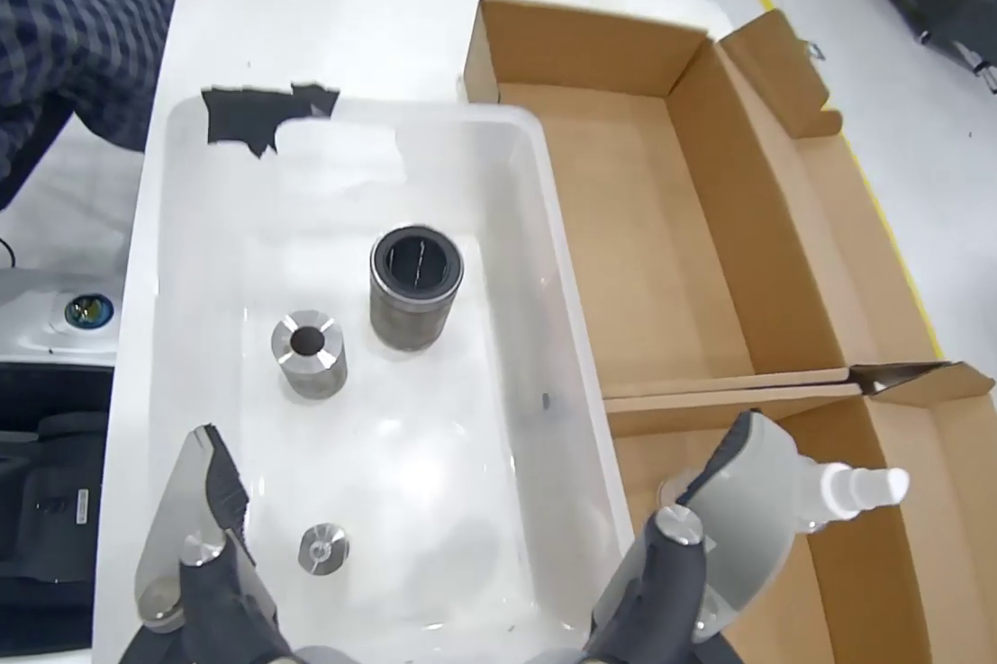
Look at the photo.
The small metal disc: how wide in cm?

2.4

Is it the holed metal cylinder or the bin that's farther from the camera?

holed metal cylinder

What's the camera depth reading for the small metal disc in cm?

20.9

